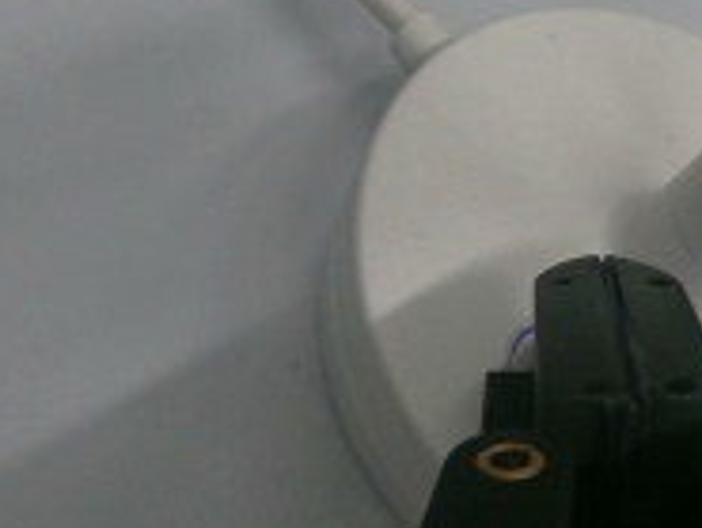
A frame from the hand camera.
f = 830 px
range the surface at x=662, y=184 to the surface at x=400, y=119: 4 centimeters
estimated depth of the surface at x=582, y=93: 13 centimeters
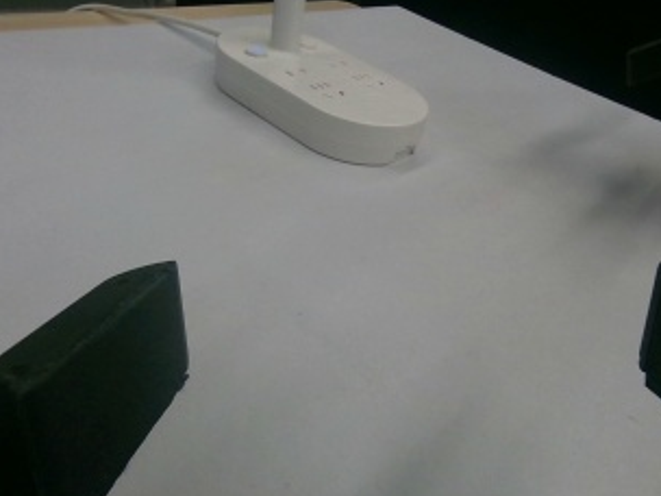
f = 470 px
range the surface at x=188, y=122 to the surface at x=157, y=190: 8 centimeters
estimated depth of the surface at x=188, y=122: 32 centimeters
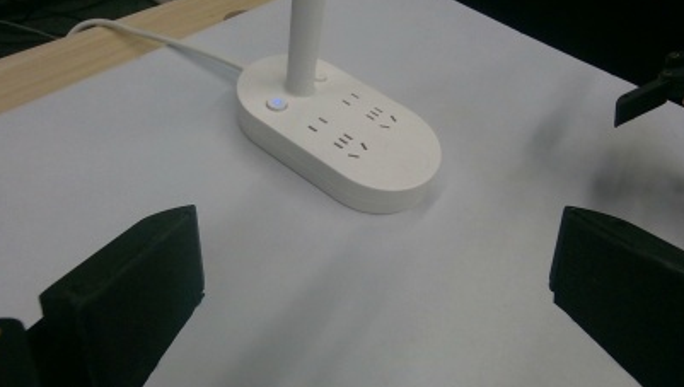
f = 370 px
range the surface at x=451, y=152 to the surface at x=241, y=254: 20 centimeters
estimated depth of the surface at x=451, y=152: 33 centimeters
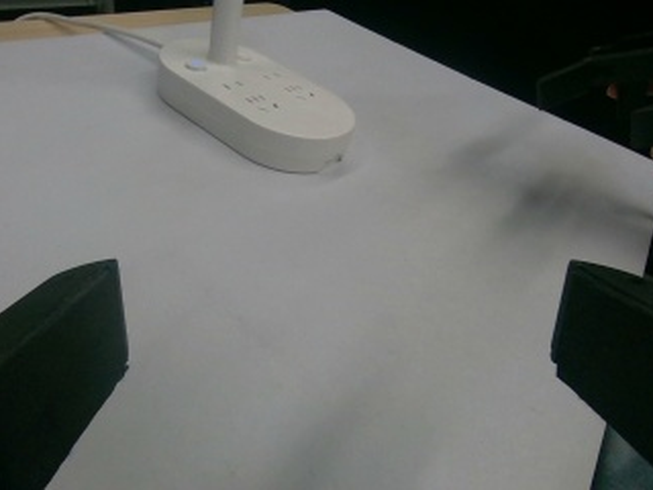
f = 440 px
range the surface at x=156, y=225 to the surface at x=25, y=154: 10 centimeters
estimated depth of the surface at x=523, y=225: 35 centimeters
